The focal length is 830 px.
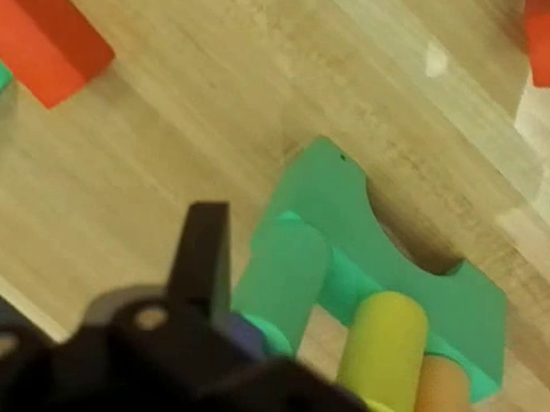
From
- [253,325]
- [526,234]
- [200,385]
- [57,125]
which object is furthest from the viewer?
[57,125]

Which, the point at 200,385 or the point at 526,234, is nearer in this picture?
the point at 200,385

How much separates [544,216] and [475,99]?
0.276 ft

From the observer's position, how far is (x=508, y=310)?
1.690 feet

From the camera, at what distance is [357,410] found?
90 mm

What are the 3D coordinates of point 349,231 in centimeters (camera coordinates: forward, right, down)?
(44.2, 4.0, 1.3)

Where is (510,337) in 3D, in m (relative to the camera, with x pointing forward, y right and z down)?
(0.527, 0.149, 0.083)

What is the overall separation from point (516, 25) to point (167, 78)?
200 mm

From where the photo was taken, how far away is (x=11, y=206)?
0.58m

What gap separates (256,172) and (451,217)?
0.12m

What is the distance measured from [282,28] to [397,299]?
0.16 meters

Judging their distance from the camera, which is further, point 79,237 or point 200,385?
point 79,237

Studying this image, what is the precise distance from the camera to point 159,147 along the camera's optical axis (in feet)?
1.69

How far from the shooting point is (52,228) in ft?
1.90

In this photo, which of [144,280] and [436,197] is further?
[144,280]

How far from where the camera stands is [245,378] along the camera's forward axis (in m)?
0.10

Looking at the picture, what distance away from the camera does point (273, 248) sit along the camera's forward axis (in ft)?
1.31

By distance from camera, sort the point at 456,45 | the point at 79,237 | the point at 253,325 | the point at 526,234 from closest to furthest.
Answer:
the point at 253,325 → the point at 456,45 → the point at 526,234 → the point at 79,237

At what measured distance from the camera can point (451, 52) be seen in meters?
0.43

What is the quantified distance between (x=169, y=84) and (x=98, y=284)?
0.597 feet

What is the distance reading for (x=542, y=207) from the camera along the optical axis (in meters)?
0.47

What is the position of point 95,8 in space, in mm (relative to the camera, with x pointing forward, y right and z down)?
(469, -102, -113)

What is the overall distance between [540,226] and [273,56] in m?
0.18
